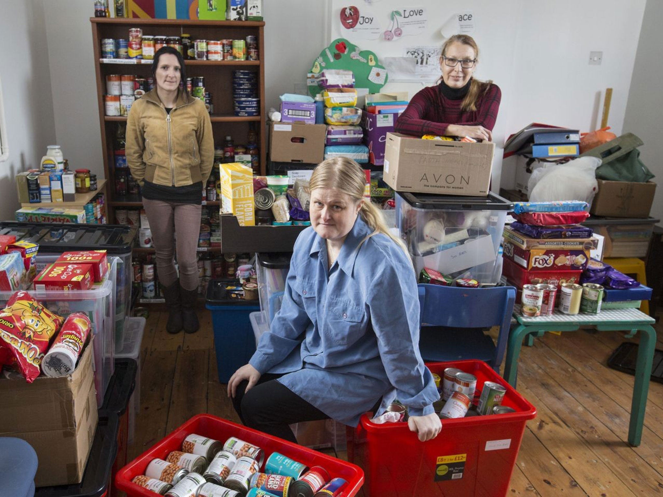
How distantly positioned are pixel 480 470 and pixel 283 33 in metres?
3.10

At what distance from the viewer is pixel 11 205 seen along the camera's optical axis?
2.97 m

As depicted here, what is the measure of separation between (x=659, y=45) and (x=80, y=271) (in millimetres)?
4092

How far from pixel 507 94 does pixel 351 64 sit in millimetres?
1133

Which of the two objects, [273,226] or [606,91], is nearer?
[273,226]

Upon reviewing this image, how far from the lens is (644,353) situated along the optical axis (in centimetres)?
225

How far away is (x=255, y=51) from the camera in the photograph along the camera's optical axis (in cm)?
355

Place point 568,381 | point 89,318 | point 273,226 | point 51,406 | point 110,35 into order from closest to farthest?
1. point 51,406
2. point 89,318
3. point 273,226
4. point 568,381
5. point 110,35

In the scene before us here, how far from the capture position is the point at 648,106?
408cm

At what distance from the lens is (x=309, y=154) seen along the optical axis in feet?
11.5

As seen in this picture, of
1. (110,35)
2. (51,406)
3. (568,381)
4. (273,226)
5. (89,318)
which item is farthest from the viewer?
(110,35)

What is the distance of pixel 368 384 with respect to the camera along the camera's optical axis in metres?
1.73

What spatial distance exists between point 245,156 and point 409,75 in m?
1.25

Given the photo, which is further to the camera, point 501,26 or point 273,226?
point 501,26

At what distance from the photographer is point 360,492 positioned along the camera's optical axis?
2.08 metres

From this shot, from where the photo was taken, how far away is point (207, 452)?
164cm

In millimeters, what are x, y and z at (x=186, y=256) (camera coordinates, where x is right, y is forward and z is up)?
(-841, 3273, -46)

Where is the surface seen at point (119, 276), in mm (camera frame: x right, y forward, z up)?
(-747, 1987, -98)

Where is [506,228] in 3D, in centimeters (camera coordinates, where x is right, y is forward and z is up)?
(74, 239, 9)

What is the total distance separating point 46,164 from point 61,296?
168 centimetres

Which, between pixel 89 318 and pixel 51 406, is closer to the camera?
pixel 51 406

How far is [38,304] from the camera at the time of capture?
4.82 ft

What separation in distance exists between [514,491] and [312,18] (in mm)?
3155
